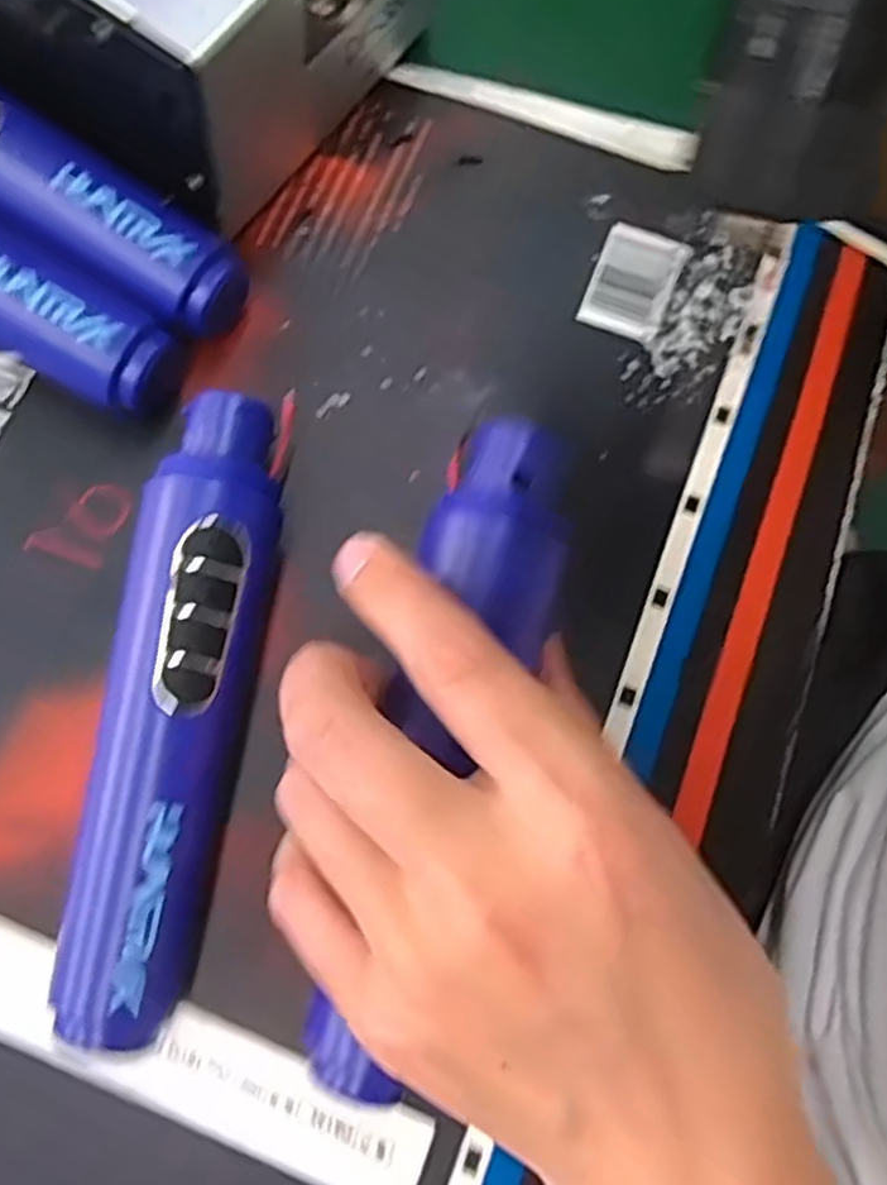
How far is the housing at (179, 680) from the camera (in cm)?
24.6
